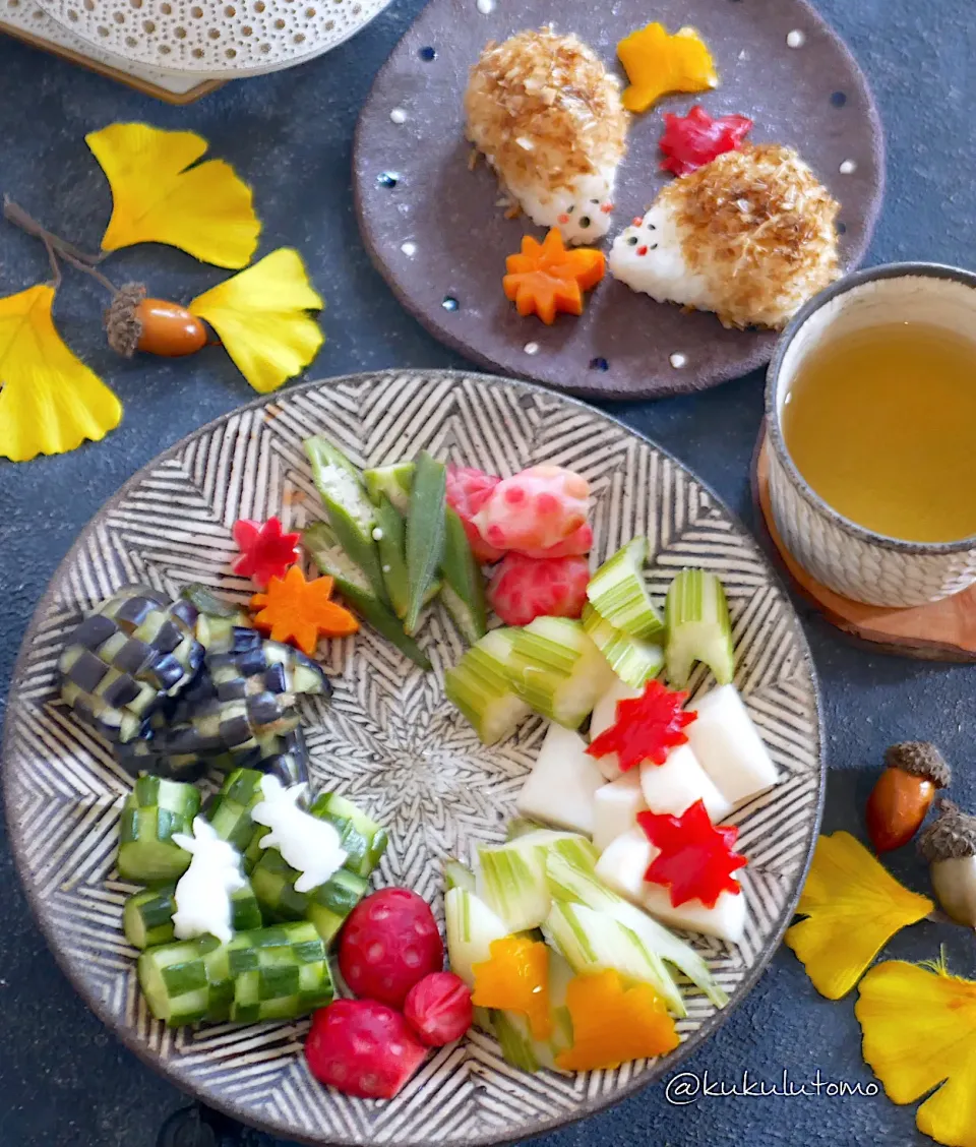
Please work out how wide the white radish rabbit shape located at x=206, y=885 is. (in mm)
19 mm.

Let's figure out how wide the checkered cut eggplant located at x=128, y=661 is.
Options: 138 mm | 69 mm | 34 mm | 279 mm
34 mm

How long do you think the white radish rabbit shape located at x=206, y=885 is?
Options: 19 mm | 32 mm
32 mm

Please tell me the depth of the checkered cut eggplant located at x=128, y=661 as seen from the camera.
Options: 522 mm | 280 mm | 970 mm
522 mm

